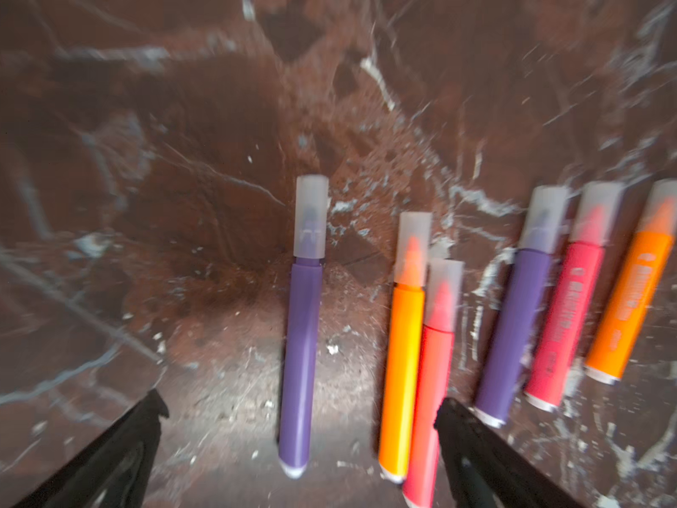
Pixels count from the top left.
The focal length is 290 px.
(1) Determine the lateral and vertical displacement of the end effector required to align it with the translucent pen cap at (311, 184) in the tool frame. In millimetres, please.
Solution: Shift 9 mm right and 54 mm up.
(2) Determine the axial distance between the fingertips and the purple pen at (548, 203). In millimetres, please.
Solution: Still 97 mm.
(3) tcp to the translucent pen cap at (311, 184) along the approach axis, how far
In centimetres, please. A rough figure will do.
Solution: 7 cm in the pointing direction.
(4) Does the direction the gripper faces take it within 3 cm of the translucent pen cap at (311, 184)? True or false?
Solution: False
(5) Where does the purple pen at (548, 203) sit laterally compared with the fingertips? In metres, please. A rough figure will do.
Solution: Close to 0.15 m right.
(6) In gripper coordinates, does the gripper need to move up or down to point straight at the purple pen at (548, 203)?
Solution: It's up.
